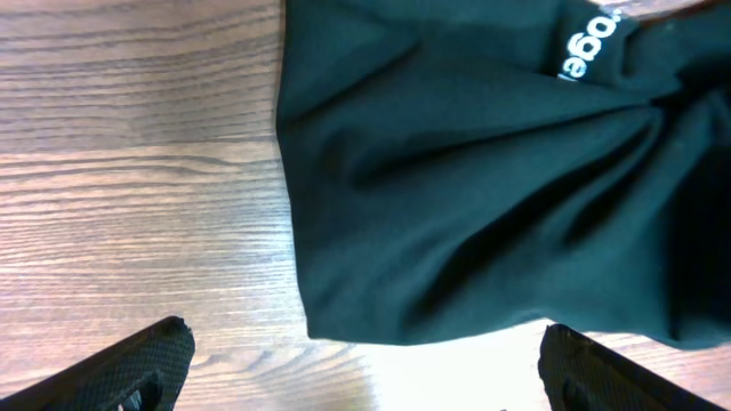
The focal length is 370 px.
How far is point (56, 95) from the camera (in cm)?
16.7
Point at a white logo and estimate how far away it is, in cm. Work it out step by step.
Location: (585, 43)
Endpoints: (576, 34), (599, 51)
Size in pixels = √((599 − 576)² + (51 − 34)²) = 29 px
True size ≈ 1.3 cm
Depth = focal length × true size ÷ size in pixels = 370 × 1.3 ÷ 29 = 16.6 cm
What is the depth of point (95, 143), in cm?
18.0
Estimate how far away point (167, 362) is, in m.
0.085
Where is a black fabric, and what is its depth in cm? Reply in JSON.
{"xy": [511, 192], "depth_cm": 20.0}
